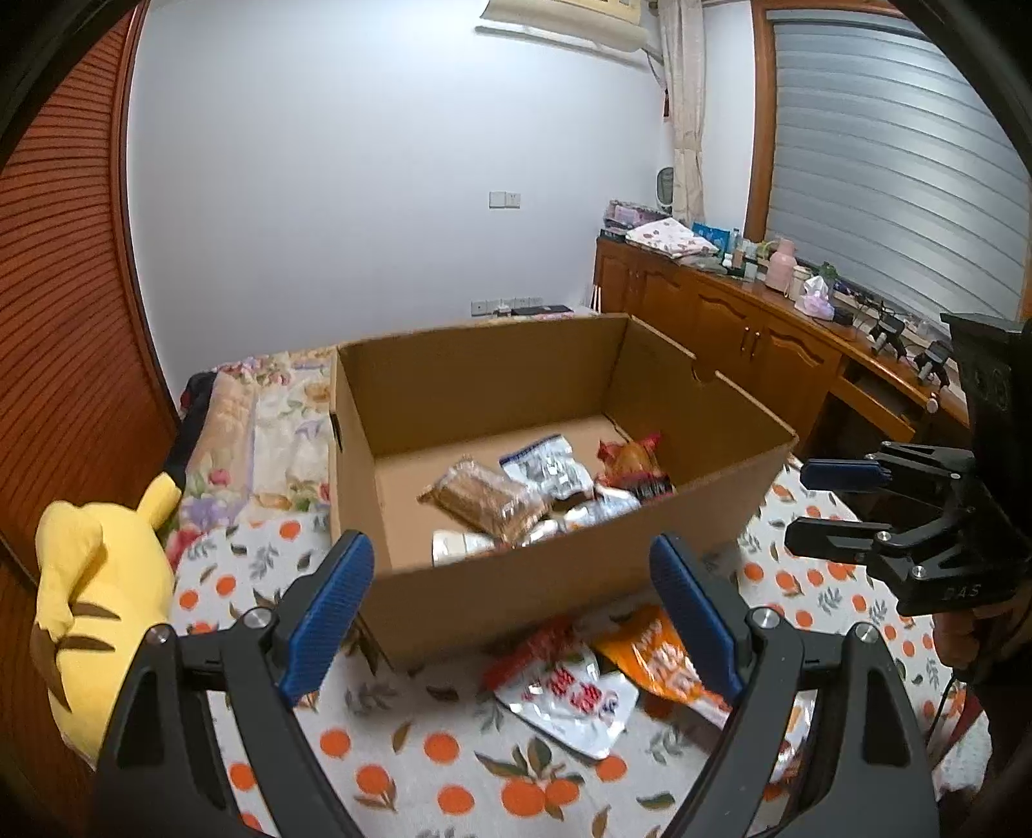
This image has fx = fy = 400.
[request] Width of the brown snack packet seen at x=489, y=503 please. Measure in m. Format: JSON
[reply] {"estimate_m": 0.057}
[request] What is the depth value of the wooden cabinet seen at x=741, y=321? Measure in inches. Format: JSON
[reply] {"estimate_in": 52.9}
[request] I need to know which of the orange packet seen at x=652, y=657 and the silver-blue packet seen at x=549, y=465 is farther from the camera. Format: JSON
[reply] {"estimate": "silver-blue packet"}
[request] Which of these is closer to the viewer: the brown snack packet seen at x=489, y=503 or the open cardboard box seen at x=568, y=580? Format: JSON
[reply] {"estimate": "open cardboard box"}
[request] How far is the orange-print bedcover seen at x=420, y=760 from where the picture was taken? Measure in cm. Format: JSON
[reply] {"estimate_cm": 16.5}
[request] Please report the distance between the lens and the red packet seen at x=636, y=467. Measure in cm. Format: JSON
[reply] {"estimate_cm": 34.6}
